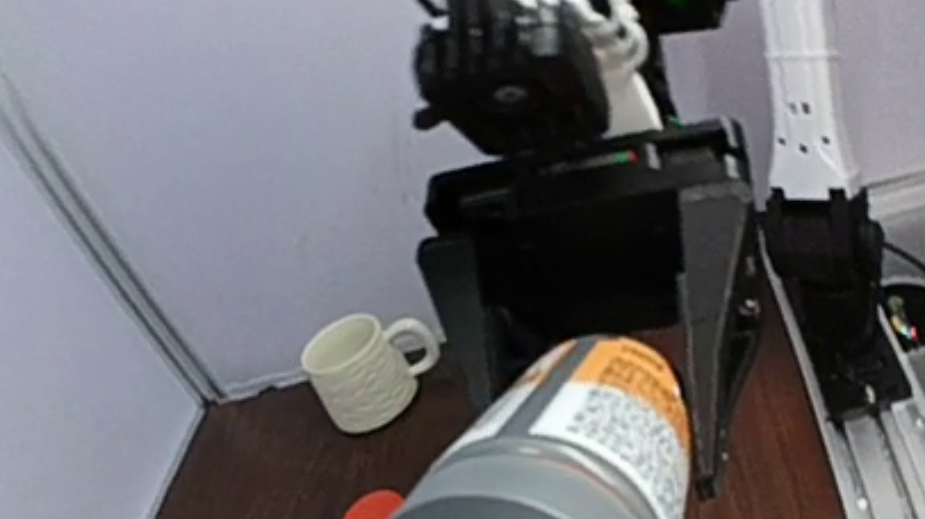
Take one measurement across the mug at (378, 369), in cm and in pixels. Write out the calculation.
Physical size ≈ 11.7 cm
Endpoints: (349, 316), (402, 412)
Size in pixels = √((402 - 349)² + (412 - 316)²) = 110 px
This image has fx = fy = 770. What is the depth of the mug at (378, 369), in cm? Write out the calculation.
Distance from the camera = focal length × physical size / size in pixels = 770 × 11.7 / 110 = 81.9 cm
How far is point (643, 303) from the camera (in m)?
0.24
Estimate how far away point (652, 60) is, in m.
0.27
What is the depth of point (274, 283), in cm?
91.9
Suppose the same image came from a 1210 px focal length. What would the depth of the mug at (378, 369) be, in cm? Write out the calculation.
Distance from the camera = focal length × physical size / size in pixels = 1210 × 11.7 / 110 = 128.7 cm
